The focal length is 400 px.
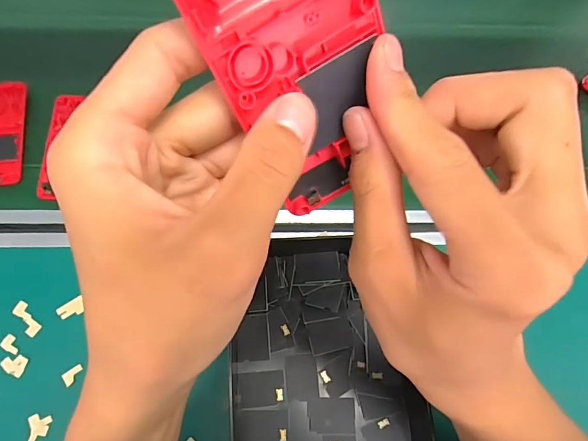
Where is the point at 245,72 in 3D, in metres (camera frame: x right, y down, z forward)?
(-0.017, -0.052, 0.144)

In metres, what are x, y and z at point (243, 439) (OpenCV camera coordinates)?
(-0.044, 0.188, 0.332)

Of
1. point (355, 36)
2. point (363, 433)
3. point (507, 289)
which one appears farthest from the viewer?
point (363, 433)

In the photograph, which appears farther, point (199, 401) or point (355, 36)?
point (199, 401)

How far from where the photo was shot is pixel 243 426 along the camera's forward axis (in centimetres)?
33.6

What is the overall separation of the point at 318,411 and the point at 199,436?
10.8 cm

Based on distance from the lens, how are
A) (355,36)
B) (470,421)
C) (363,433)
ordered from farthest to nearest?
(363,433)
(470,421)
(355,36)

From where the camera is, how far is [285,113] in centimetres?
14.1

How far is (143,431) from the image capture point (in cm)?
15.6

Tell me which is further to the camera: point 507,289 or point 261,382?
point 261,382

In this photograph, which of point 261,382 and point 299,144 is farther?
point 261,382

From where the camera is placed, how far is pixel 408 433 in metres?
0.35

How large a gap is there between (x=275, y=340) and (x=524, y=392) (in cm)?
20.5

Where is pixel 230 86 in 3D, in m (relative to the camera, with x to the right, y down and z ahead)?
(-0.022, -0.046, 0.142)

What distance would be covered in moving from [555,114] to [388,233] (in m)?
0.06

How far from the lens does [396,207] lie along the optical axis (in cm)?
15.6

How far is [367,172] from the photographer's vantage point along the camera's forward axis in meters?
0.15

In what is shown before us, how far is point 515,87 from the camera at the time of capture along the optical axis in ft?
0.45

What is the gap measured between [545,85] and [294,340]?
0.937ft

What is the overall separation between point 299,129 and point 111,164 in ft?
0.21

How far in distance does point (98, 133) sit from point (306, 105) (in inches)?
2.73

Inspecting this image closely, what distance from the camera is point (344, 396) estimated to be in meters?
0.35

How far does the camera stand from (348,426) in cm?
34.2
